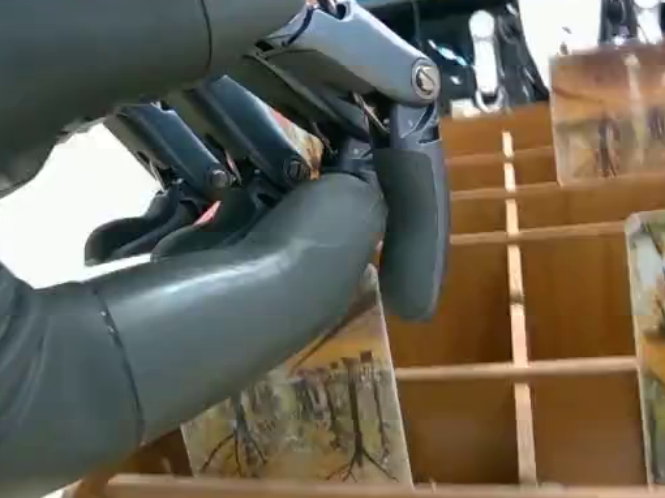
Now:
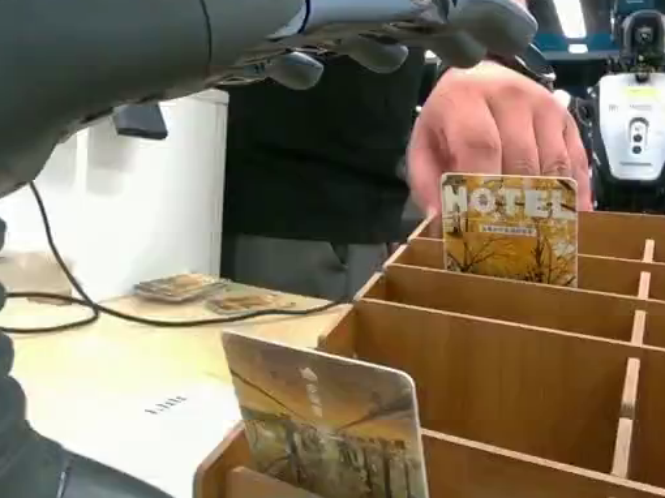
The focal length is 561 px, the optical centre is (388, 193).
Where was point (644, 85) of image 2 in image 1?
out of view
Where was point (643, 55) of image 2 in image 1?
out of view
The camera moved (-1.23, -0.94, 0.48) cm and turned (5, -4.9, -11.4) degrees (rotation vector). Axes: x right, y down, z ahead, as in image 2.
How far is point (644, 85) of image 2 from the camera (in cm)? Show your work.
Match in image 1: out of view, so can't triangulate
Depth ≈ 200.7 cm
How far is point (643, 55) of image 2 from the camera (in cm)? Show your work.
Match in image 1: out of view, so can't triangulate
Depth ≈ 208.0 cm
